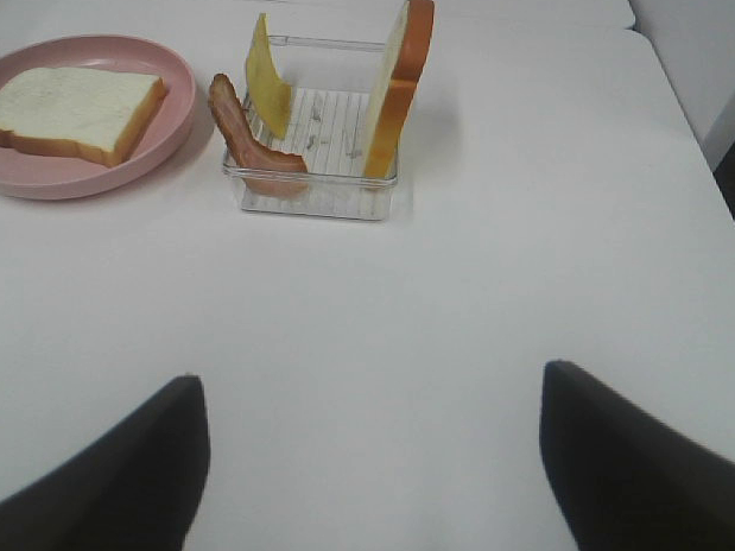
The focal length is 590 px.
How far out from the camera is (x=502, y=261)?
0.455 metres

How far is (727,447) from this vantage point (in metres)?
0.372

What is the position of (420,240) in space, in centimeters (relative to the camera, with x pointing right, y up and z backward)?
(4.2, 2.8, -46.6)

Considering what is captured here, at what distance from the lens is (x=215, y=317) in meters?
0.415

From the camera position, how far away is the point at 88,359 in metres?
0.392

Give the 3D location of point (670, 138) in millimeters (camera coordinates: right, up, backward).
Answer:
(281, 128, -554)

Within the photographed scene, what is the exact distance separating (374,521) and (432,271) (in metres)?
0.184

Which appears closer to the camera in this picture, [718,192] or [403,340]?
[403,340]

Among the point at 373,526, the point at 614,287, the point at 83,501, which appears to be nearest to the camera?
the point at 83,501

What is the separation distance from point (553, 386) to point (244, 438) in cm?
28.4

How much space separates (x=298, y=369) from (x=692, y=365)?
265 mm

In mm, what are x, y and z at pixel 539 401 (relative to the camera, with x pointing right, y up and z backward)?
(110, -81, -385)

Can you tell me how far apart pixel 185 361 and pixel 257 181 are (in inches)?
5.87

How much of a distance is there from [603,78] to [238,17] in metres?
0.397

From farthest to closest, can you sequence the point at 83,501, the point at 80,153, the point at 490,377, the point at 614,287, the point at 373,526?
the point at 80,153 > the point at 614,287 > the point at 490,377 > the point at 373,526 > the point at 83,501

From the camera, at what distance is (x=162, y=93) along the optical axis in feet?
1.801

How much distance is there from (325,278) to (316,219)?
0.198 feet

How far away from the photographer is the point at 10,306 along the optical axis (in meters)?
0.414

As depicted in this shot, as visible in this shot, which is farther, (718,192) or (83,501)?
(718,192)

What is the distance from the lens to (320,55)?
21.97 inches

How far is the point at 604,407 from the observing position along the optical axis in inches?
3.83

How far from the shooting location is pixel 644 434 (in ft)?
0.293
